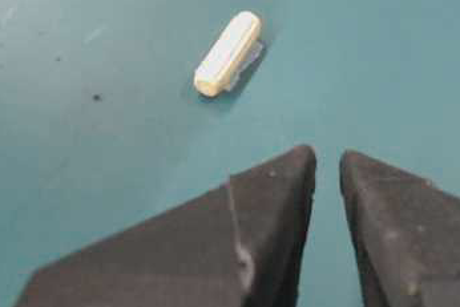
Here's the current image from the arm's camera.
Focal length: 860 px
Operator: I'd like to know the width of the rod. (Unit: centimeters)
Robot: 1.1 cm
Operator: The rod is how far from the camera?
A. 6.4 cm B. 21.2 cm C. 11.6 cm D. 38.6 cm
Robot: B
